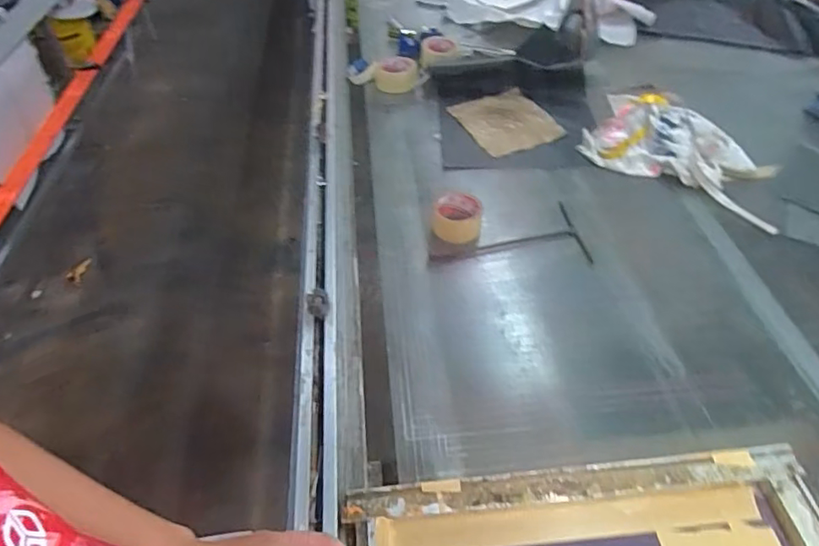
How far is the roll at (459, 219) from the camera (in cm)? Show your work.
Edge pixels: (456, 192), (456, 246)
True span across the view ~ 9.9 cm
Span in the image = 246 - 192 = 54 px
Focal length ~ 540 px
Depth = focal length * true span / span in the image = 540 * 9.9 / 54 = 99.0 cm
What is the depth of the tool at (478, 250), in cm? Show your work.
Edge pixels: (428, 241), (585, 243)
True span across the view ~ 28.3 cm
Span in the image = sqrt((585 - 428)**2 + (243 - 241)**2) = 157 px
Depth = focal length * true span / span in the image = 540 * 28.3 / 157 = 97.3 cm
